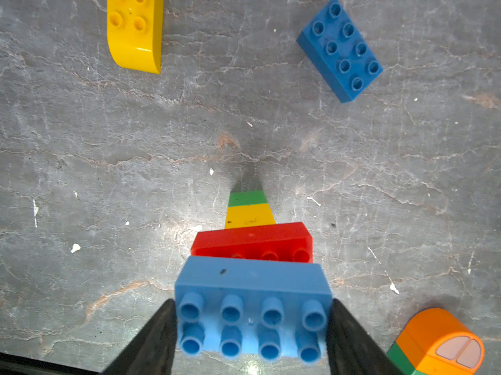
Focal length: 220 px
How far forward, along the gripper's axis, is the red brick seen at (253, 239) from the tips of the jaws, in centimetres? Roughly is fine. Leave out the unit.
3
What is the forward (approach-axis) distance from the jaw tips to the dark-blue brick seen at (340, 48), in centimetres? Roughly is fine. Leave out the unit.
13
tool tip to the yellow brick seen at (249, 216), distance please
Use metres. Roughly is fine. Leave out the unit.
0.06
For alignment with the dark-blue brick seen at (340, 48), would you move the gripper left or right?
right
